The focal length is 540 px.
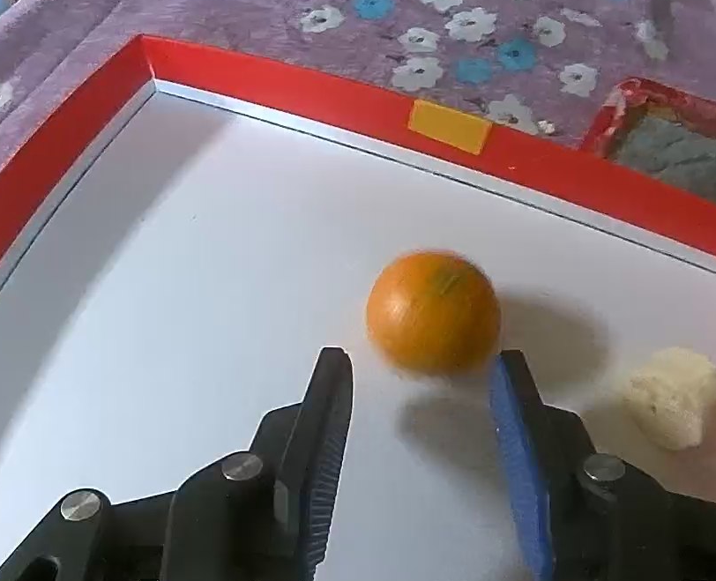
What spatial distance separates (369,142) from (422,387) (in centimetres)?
8.7

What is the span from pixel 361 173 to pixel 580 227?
0.08m

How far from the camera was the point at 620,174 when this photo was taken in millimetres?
151

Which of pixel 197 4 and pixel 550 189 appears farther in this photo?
pixel 197 4

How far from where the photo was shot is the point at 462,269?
13.0 centimetres

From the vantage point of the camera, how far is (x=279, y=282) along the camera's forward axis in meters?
0.16

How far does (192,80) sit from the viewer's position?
0.19 m

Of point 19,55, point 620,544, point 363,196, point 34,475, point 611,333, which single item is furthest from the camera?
point 19,55

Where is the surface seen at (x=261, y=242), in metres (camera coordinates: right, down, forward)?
(-0.030, -0.014, 0.167)

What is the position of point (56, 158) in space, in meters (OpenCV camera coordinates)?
(-0.108, -0.044, 0.168)

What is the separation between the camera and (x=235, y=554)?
0.221 feet

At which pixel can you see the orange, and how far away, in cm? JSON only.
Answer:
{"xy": [432, 310], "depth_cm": 12.5}

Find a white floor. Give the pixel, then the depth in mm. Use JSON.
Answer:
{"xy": [212, 279], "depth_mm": 160}

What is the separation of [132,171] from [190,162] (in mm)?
22

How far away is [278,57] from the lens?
0.700 ft

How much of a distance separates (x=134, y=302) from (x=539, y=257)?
12.7cm

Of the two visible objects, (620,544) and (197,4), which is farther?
(197,4)

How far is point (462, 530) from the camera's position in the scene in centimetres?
12.6

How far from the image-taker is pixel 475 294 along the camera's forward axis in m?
0.13
